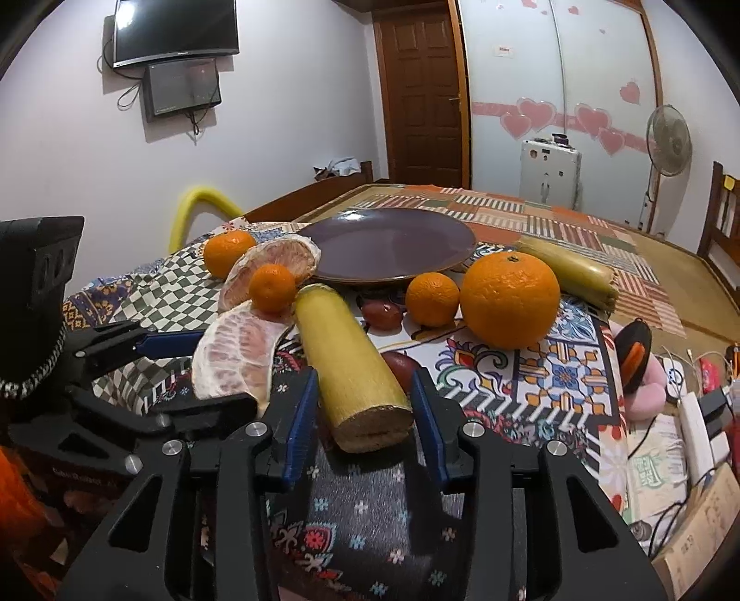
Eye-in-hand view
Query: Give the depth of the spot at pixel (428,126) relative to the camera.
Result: Looks like 89.9 inches.
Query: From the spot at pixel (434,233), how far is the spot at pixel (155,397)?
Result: About 11.7 inches, straight-line.
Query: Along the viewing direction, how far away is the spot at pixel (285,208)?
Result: Close to 37.5 inches.
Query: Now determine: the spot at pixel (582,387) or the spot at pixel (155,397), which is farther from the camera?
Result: The spot at pixel (155,397) is further away.
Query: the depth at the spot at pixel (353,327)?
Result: It's roughly 5.7 inches from the lens.
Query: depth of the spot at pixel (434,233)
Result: It's about 11.6 inches away.
